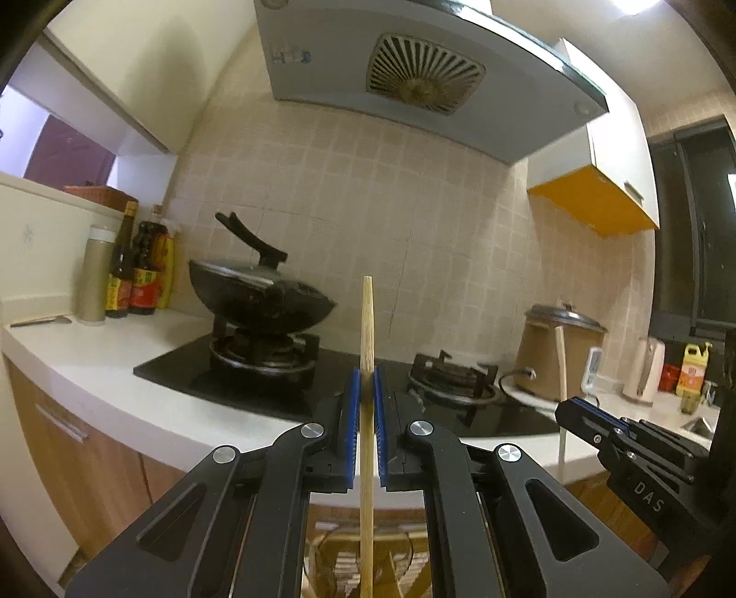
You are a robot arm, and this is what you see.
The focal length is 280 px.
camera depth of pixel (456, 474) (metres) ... 0.060
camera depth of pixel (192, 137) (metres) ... 0.715
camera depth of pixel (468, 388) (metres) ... 0.554
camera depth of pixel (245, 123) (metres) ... 0.743
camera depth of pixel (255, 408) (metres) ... 0.324
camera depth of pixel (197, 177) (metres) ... 0.735
